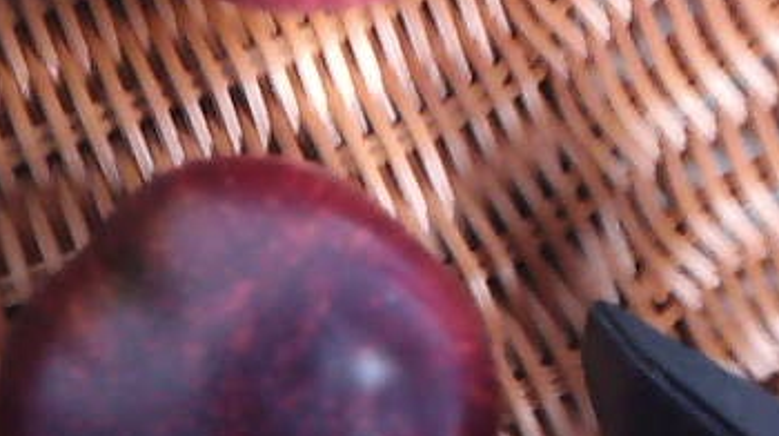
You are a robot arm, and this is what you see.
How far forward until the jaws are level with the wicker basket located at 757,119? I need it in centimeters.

3.0

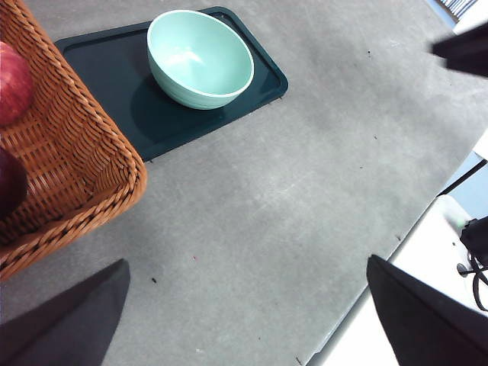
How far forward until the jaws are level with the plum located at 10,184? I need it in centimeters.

12.6

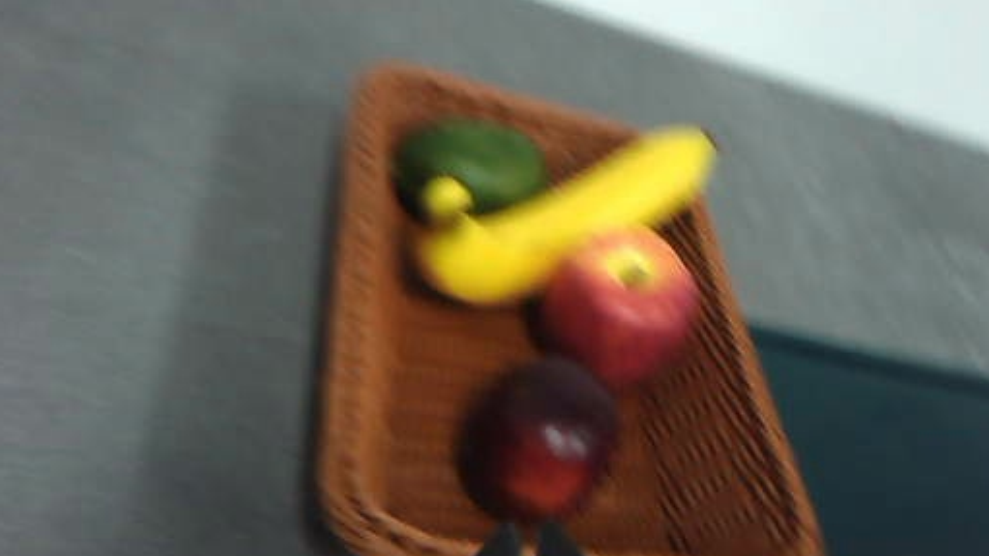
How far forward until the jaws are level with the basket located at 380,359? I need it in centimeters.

22.3

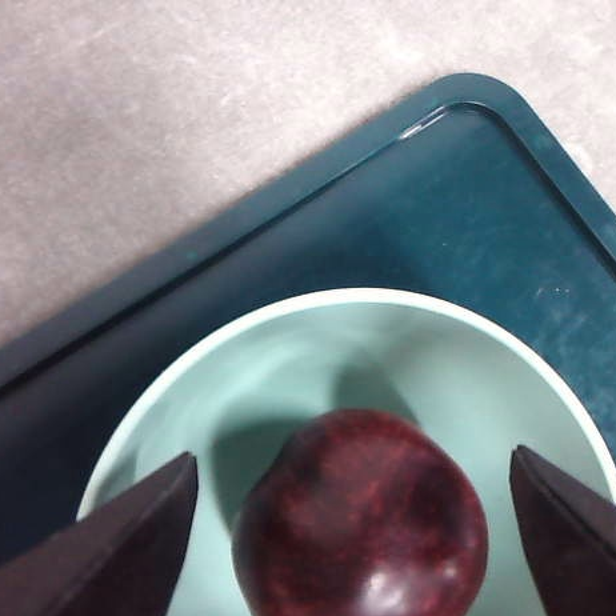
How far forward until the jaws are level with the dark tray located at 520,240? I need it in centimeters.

10.5

